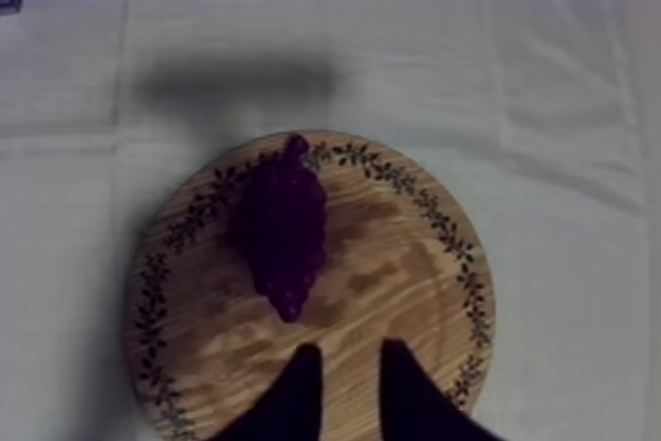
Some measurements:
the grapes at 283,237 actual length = 113 millimeters
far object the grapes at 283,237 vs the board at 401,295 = The board
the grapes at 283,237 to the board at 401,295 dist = 124 millimeters
